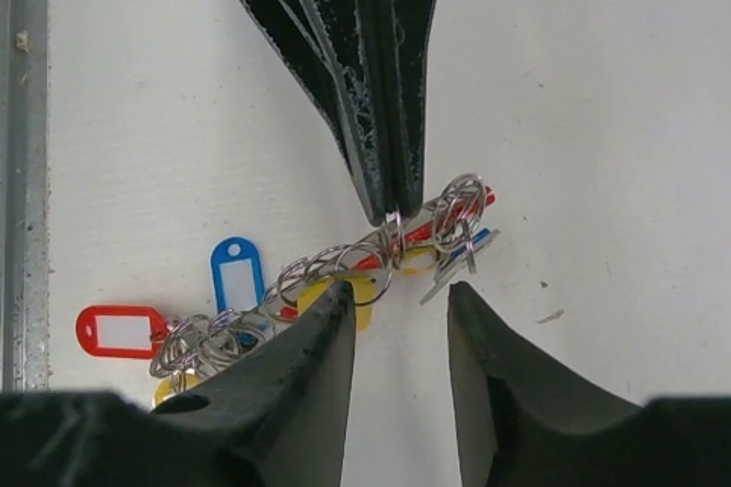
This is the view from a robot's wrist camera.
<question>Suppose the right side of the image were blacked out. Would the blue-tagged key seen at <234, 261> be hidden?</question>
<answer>no</answer>
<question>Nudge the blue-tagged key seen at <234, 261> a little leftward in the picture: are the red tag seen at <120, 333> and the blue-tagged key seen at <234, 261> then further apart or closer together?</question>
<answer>closer together</answer>
